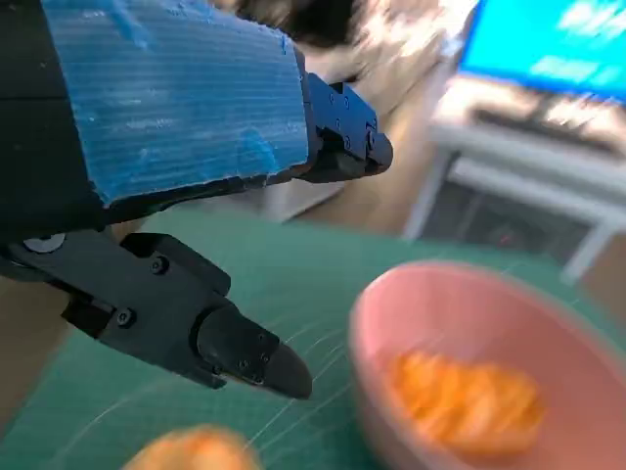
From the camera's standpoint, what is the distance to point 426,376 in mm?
270

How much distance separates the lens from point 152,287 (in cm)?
8.0

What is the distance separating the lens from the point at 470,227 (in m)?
1.279

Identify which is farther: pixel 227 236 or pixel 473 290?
pixel 227 236

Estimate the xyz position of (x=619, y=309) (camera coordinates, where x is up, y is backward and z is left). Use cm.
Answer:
(-30.5, -159.9, -129.7)

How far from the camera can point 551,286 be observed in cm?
51.1

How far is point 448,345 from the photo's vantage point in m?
0.336

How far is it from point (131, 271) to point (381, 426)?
18.3 centimetres

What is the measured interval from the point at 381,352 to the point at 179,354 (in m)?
0.251

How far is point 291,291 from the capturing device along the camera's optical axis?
41.1 cm

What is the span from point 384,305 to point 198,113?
0.269 meters

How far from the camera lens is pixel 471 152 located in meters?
1.042

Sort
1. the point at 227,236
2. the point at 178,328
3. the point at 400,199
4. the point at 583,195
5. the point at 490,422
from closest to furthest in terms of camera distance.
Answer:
the point at 178,328
the point at 490,422
the point at 227,236
the point at 583,195
the point at 400,199

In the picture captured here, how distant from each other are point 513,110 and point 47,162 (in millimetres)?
1272

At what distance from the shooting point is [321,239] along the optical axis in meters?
0.505

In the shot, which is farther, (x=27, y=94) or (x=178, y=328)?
(x=178, y=328)

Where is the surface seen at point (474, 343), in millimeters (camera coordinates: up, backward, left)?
(-92, -331, -142)

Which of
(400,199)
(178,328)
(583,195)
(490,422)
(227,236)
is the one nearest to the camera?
(178,328)

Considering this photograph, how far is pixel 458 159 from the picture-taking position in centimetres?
106.6

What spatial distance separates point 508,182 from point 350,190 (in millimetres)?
1133

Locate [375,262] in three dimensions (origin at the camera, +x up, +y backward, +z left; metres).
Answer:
(-0.032, -0.484, -0.080)

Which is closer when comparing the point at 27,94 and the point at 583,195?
the point at 27,94

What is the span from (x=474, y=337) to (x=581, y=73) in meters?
0.981
